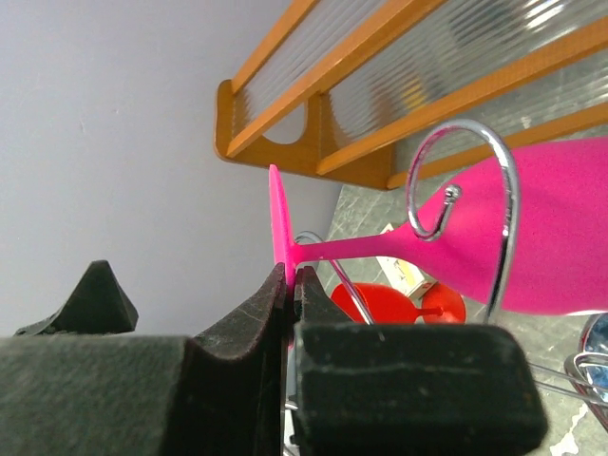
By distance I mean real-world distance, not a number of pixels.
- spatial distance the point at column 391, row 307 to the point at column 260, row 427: 39.6 centimetres
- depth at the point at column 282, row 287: 11.5 centimetres
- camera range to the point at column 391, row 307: 44.0 centimetres
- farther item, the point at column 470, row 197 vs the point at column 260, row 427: the point at column 470, row 197
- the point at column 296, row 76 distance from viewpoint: 34.0 centimetres
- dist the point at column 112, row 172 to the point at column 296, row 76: 38.4 centimetres
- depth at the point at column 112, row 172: 57.8 centimetres
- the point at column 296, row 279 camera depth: 12.3 centimetres
